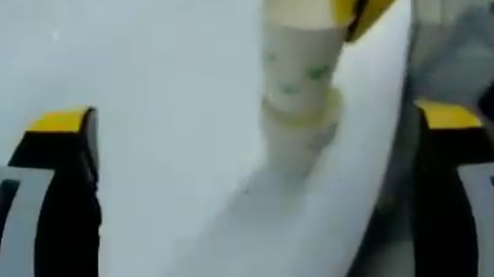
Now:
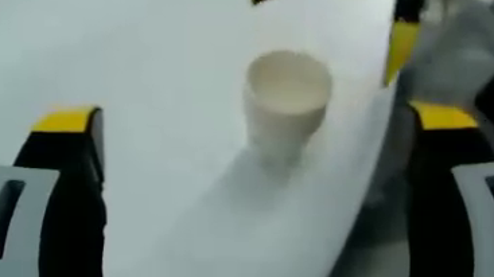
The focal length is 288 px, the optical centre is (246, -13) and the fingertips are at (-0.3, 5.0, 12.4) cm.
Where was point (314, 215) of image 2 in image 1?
[329, 225]
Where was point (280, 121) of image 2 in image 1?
[295, 135]
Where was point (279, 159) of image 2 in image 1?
[294, 173]
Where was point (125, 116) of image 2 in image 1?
[129, 128]
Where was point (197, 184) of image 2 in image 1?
[209, 202]
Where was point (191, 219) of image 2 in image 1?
[208, 236]
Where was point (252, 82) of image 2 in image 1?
[264, 98]
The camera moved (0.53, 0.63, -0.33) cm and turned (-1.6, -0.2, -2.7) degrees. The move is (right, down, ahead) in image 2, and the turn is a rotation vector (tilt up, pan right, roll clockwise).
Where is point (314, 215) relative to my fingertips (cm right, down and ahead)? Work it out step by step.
Match in image 1: (329, 225)
Lens distortion: too large to triangulate
Depth ≈ 20.0 cm
Right of the camera ≈ 6.3 cm
Down from the camera ≈ 21.3 cm
From the fingertips = (right, down, depth) - fingertips = (6.3, 21.3, 20.0) - (-0.3, 5.0, 12.4) = (6.6, 16.3, 7.6) cm
Between the fingers? no
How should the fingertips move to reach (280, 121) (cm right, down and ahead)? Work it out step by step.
Match in image 1: (295, 135)
Lens distortion: too large to triangulate
Depth ≈ 19.7 cm
Right of the camera ≈ 2.6 cm
Down from the camera ≈ 10.0 cm
From the fingertips = (right, down, depth) - fingertips = (2.6, 10.0, 19.7) - (-0.3, 5.0, 12.4) = (2.9, 5.0, 7.3) cm
Between the fingers? no
